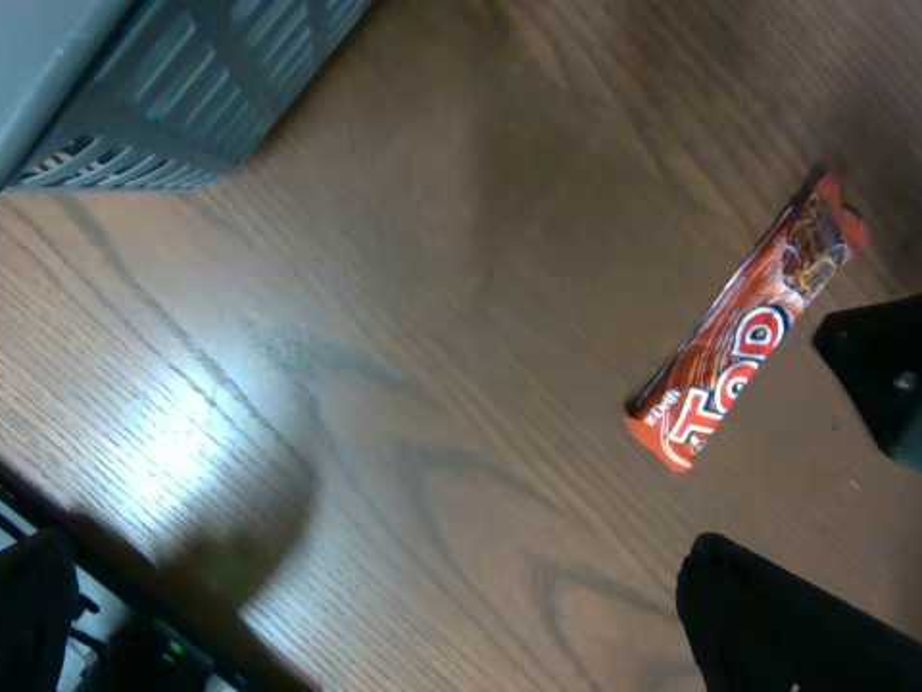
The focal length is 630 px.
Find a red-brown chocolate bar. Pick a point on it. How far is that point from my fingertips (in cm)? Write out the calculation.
Where the fingertips would meet: pixel (370, 568), depth ≈ 9.5 cm
Red-brown chocolate bar: pixel (817, 233), depth ≈ 34.6 cm
Ahead = object depth - fingertip depth = 34.6 - 9.5 = 25.1 cm
Right of the fingertips ≈ 24.8 cm
Down from the fingertips ≈ -9.7 cm
Straight-line distance = sqrt(ahead^2 + right^2 + down^2) = sqrt(25.1^2 + 24.8^2 + (-9.7)^2) = 36.6 cm
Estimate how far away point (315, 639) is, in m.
0.394
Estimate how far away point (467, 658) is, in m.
0.395
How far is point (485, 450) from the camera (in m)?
0.379
